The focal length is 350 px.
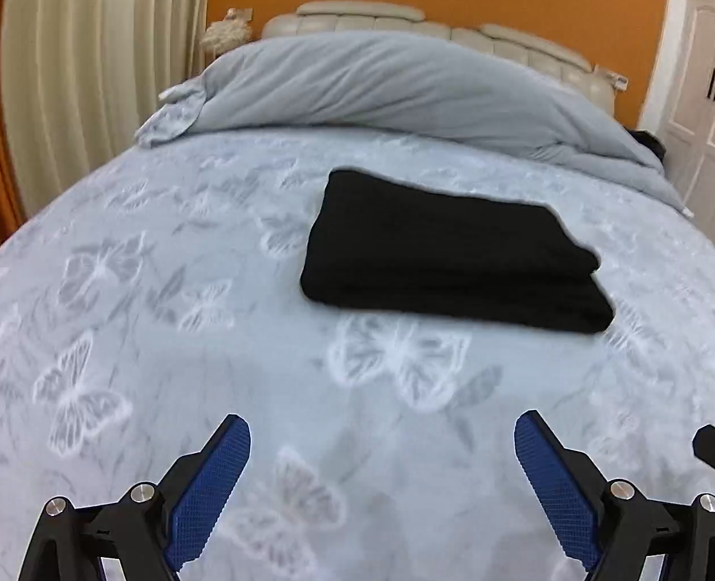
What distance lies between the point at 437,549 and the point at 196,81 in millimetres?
1040

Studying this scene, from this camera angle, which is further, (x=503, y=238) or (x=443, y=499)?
(x=503, y=238)

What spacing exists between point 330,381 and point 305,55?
2.579 feet

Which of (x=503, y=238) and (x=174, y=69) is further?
(x=174, y=69)

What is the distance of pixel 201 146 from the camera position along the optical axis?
67.3 centimetres

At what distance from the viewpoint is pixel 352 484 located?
187mm

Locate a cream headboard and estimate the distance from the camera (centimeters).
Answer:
(441, 31), 136.0 centimeters

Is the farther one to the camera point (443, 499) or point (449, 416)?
point (449, 416)

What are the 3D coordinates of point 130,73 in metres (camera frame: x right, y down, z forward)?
(-1.084, -1.044, 1.171)

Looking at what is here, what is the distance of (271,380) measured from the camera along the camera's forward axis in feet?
0.80

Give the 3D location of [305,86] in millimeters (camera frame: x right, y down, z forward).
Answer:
(-128, -474, 719)

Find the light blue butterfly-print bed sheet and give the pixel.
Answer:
(210,373)

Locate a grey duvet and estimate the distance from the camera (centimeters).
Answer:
(410, 86), 71.8 centimeters

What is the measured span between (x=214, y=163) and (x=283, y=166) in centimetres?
13.6

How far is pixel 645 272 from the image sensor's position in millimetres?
432

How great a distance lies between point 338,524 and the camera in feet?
0.55

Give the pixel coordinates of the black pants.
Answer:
(453, 255)

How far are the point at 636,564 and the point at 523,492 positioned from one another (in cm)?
17.5

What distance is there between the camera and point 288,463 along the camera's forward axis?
19.5 cm

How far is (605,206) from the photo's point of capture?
655 millimetres

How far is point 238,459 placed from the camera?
10.2cm
